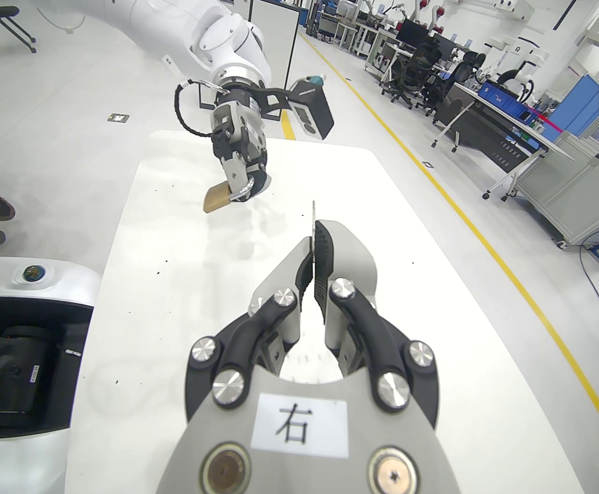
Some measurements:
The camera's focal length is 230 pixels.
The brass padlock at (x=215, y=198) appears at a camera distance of 263 mm.
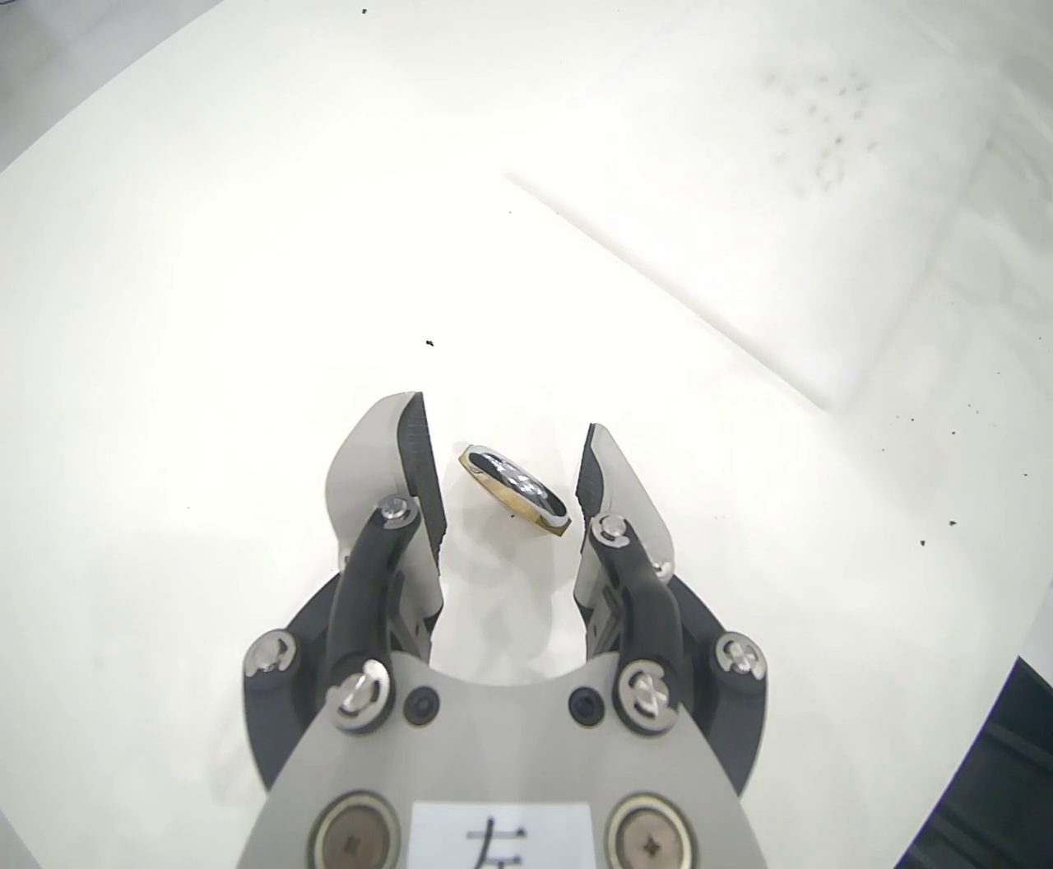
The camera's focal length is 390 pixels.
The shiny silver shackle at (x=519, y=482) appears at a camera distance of 137 mm.
